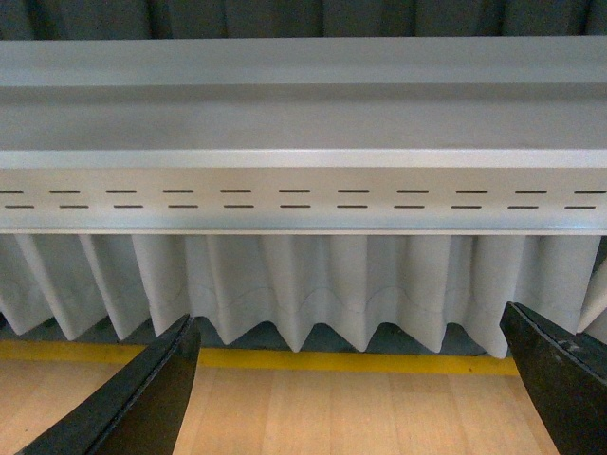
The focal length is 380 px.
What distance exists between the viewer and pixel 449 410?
703 mm

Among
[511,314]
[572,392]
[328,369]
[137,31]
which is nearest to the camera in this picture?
[572,392]

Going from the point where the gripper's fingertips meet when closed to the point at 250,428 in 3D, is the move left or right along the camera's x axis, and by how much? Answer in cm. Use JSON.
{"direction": "left", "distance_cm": 10.4}

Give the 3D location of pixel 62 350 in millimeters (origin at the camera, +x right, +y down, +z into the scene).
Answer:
(-524, 257, 811)

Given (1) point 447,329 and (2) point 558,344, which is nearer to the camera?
(2) point 558,344

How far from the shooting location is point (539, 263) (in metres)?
0.708

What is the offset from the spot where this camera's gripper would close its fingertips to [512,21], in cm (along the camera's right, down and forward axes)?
(30.2, -33.6, 45.6)

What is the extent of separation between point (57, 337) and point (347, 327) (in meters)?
0.646

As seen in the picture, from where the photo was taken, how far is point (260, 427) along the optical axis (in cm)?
68.5

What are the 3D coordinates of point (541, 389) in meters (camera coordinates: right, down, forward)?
(0.054, 0.036, 0.085)

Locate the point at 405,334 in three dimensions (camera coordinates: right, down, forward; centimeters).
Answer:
(22.6, 22.8, 84.0)

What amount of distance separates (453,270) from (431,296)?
6.9 cm

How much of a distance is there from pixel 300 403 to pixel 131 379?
0.710 m

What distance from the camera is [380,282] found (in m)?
0.779

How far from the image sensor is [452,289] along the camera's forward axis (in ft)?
2.525

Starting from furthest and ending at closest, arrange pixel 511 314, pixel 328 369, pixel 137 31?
pixel 328 369 > pixel 137 31 > pixel 511 314

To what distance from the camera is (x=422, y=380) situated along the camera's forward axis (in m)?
0.747

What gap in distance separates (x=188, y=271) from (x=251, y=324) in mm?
185

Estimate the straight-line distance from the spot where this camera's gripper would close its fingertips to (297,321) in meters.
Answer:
0.691

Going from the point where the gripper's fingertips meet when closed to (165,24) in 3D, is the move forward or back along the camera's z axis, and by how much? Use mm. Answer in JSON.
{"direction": "forward", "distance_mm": 496}

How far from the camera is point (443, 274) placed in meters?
0.714

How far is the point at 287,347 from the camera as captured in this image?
0.823m

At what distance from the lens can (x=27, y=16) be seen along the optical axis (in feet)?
1.921

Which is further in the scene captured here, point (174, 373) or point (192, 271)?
point (192, 271)

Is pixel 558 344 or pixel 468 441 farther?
pixel 468 441

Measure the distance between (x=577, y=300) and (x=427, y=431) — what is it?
0.370m

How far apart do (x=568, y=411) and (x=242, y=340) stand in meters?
0.809
